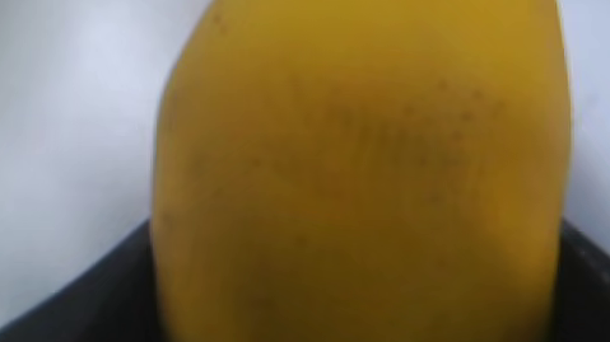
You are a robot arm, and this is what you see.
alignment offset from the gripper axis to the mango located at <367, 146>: 0.1 cm right and 3.9 cm up
